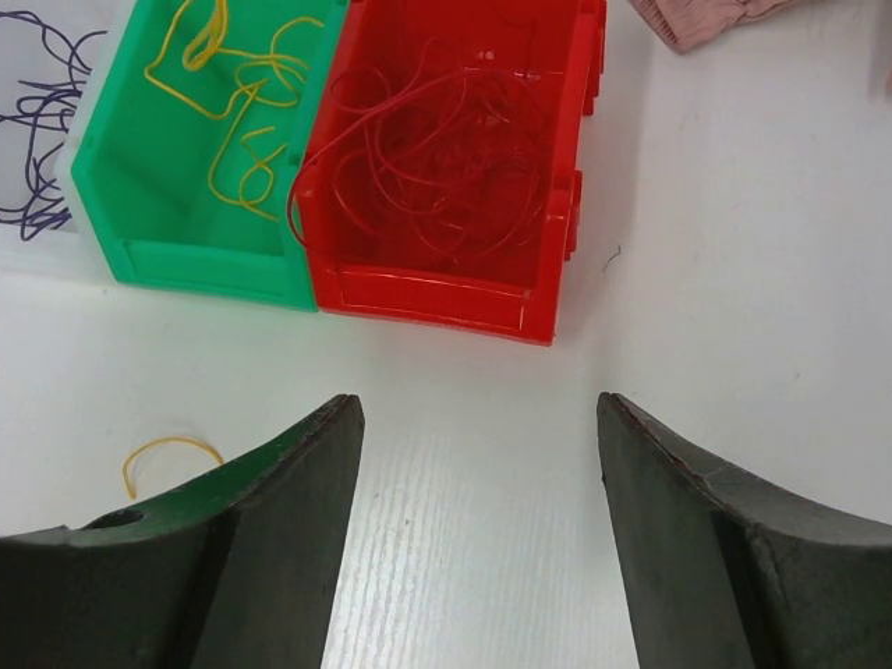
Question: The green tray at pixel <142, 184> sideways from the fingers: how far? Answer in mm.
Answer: Left 181 millimetres.

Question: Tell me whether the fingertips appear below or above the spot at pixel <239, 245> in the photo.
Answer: Below.

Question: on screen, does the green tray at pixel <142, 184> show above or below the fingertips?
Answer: Above.

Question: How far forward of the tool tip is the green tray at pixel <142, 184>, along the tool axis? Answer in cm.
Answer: Approx. 18.5 centimetres.

